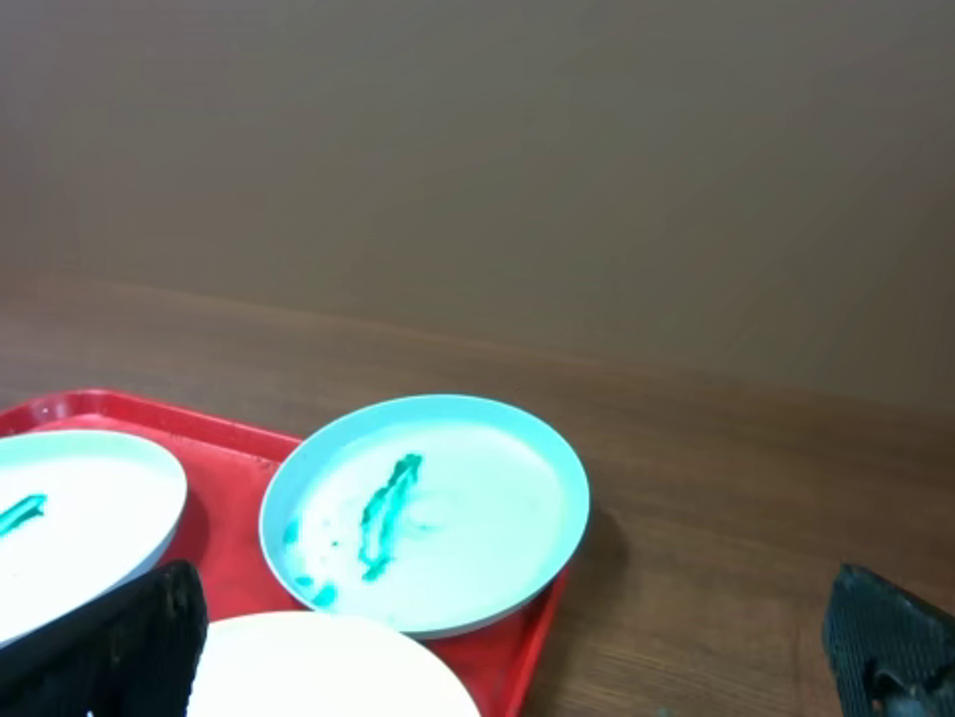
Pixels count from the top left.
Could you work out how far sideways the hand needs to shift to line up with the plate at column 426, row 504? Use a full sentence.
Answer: Measured left/right from the fingertips, the plate at column 426, row 504 sits 55 millimetres left.
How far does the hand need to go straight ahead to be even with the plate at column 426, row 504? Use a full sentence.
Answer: Counting only the direction the gripper points, the plate at column 426, row 504 is ahead of the jaw tips by 245 millimetres.
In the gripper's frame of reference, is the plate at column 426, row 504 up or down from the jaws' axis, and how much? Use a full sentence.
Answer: The gripper's vertical error to the plate at column 426, row 504, expressed in its own frame, is 172 millimetres down.
